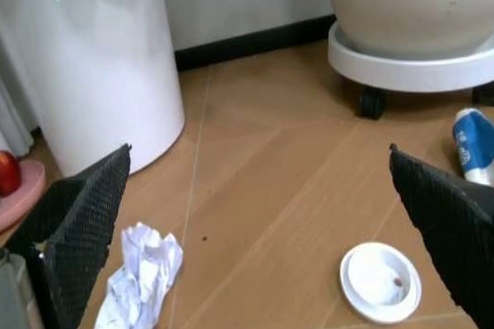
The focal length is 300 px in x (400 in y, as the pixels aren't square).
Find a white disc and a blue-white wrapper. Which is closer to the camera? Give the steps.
White disc: pixel (380, 280), depth ≈ 39.4 cm
Blue-white wrapper: pixel (487, 151), depth ≈ 47.5 cm
Depths: 39.4 < 47.5
Closer to the camera: white disc
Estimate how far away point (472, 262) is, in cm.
8.3
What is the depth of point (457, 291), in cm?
9.1
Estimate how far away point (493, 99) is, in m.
0.603
